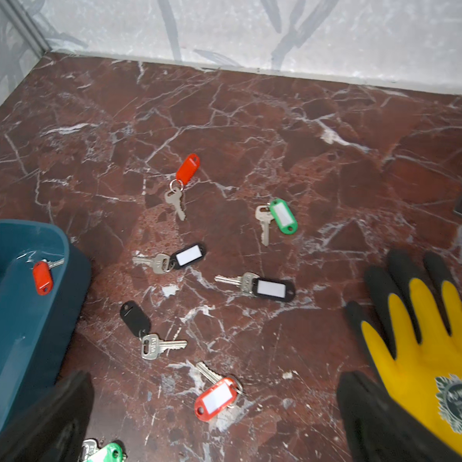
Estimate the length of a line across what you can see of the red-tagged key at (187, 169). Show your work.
Actual size ≈ 4.4 cm
Edges: (179, 181), (197, 156)
Size in pixels = √((197 − 179)² + (181 − 156)²) = 31 px
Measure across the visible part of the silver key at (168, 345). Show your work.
Actual size ≈ 5.3 cm
Edges: (141, 347), (185, 345)
Size in pixels = √((185 − 141)² + (347 − 345)²) = 44 px
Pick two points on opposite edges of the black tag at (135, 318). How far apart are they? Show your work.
Actual size ≈ 4.8 cm
Edges: (124, 303), (147, 334)
Size in pixels = √((147 − 124)² + (334 − 303)²) = 39 px
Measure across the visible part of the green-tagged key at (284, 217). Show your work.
Actual size ≈ 4.8 cm
Edges: (273, 199), (293, 233)
Size in pixels = √((293 − 273)² + (233 − 199)²) = 39 px
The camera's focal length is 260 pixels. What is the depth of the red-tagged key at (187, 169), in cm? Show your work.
Distance from the camera = focal length × actual size / size in pixels = 260 × 4.4 / 31 = 36.9 cm
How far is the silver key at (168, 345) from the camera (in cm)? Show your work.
Distance from the camera = focal length × actual size / size in pixels = 260 × 5.3 / 44 = 31.3 cm
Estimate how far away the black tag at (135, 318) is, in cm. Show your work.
Distance from the camera = focal length × actual size / size in pixels = 260 × 4.8 / 39 = 32.0 cm
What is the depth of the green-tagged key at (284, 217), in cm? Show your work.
Distance from the camera = focal length × actual size / size in pixels = 260 × 4.8 / 39 = 32.0 cm
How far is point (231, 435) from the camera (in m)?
0.251
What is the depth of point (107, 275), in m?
0.346
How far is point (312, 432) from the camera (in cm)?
24.0
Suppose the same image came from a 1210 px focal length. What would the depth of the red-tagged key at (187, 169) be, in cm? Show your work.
Distance from the camera = focal length × actual size / size in pixels = 1210 × 4.4 / 31 = 171.7 cm
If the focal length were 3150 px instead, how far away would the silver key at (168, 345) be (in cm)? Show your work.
Distance from the camera = focal length × actual size / size in pixels = 3150 × 5.3 / 44 = 379.4 cm
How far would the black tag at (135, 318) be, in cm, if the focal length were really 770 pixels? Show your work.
Distance from the camera = focal length × actual size / size in pixels = 770 × 4.8 / 39 = 94.8 cm
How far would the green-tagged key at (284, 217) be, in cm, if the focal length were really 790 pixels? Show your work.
Distance from the camera = focal length × actual size / size in pixels = 790 × 4.8 / 39 = 97.2 cm
